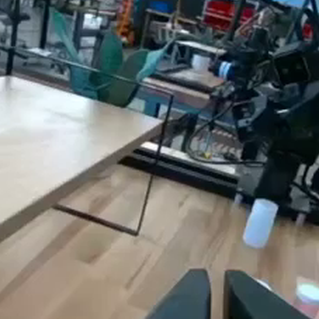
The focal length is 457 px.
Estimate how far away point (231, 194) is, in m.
0.767
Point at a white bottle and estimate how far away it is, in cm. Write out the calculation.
Pixel: (262, 221)
Endpoints: (252, 246), (267, 200)
Size in the image = sqrt((267 - 252)^2 + (246 - 200)^2) = 48 px
Physical size ≈ 6.5 cm
Depth = focal length * physical size / size in the image = 457 * 6.5 / 48 = 61.9 cm
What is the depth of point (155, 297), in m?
0.453
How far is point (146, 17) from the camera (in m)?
3.243
